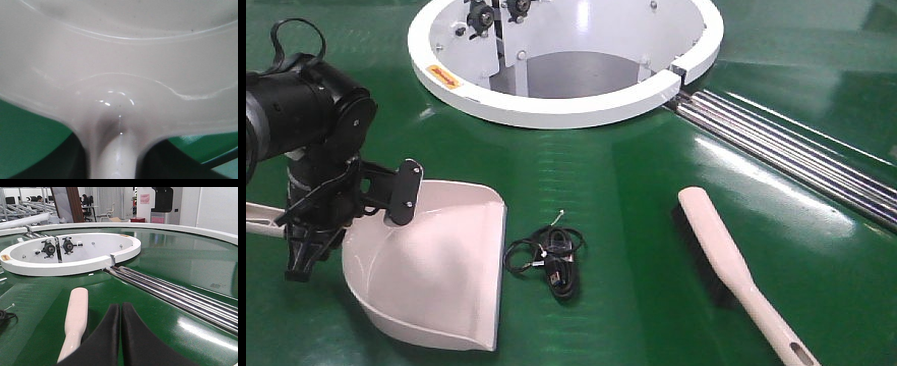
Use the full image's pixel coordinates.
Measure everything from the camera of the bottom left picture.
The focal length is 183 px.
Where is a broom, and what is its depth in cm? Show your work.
Position in the image: (76, 317)
Edges: (64, 323), (85, 328)
Apparent size = sqrt((85 - 64)^2 + (328 - 323)^2) = 22 px
Physical size: about 3.8 cm
Distance = focal length * physical size / apparent size = 183 * 3.8 / 22 = 31.6 cm
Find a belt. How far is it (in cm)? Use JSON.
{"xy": [167, 272], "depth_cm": 64.6}
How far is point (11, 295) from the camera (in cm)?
51.3
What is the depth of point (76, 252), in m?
1.154
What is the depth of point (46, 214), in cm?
187.9
